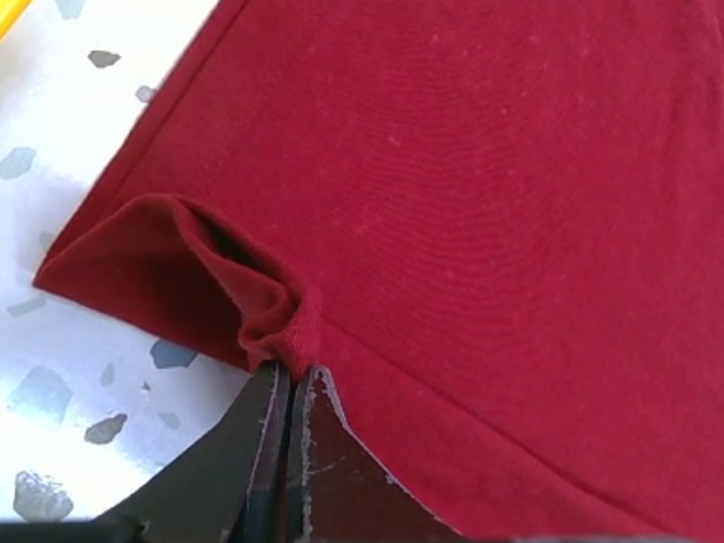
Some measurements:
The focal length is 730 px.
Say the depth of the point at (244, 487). 8.5 cm
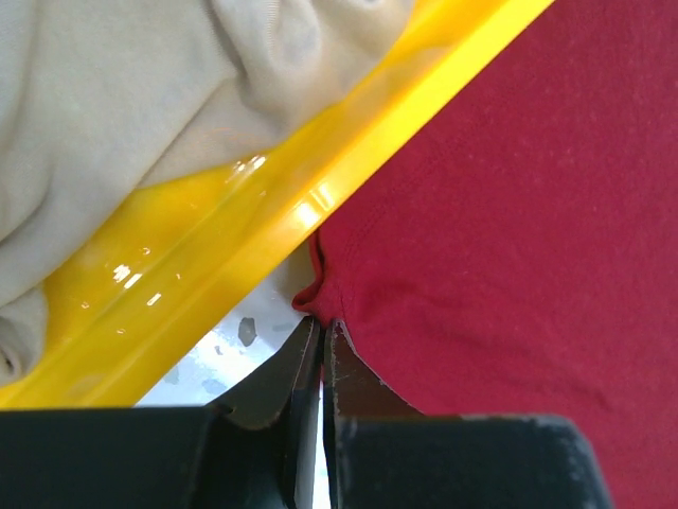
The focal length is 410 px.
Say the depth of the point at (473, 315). 23.1 cm
